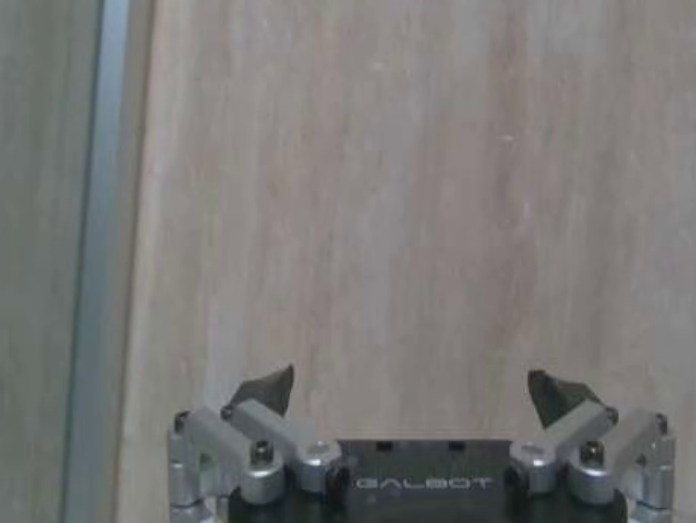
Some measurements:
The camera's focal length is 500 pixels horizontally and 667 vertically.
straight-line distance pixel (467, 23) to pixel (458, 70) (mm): 37
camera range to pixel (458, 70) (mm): 473
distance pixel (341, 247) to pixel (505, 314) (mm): 167
